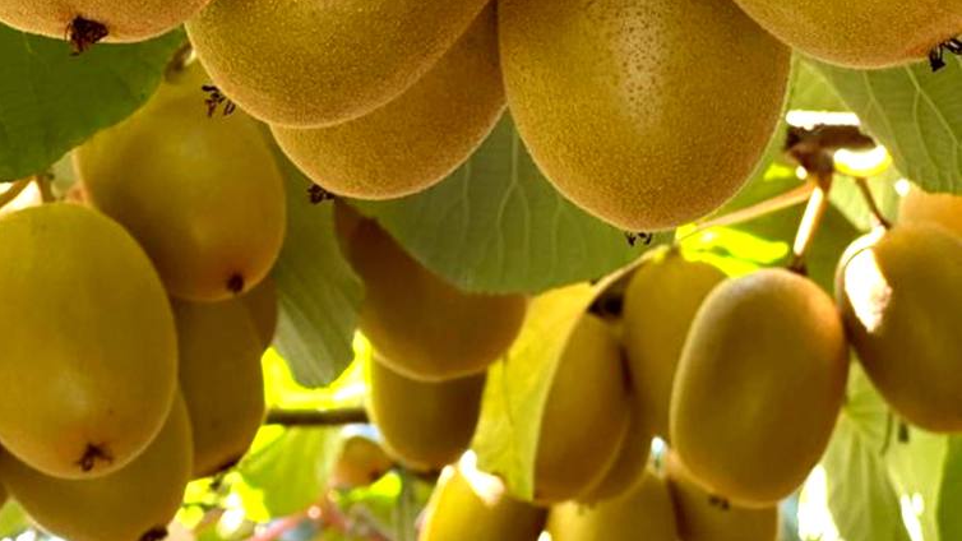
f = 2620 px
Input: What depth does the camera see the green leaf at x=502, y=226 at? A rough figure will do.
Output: Close to 61 cm.
